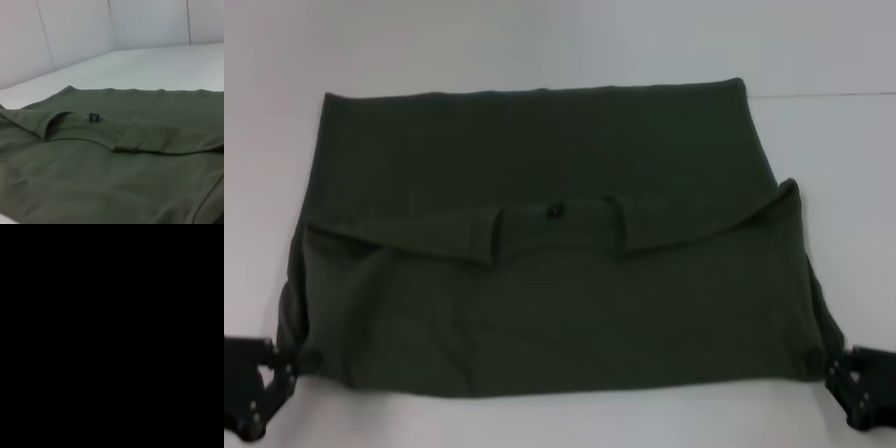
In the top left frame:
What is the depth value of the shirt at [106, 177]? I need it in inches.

12.7 inches from the camera.

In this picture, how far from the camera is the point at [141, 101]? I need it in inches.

The depth is 22.1 inches.

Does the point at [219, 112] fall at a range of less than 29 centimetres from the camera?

No.

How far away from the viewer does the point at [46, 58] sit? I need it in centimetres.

Close to 109.5 centimetres.

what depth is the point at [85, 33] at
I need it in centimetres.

Maybe 123.0 centimetres.

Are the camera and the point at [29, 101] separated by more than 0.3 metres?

Yes.

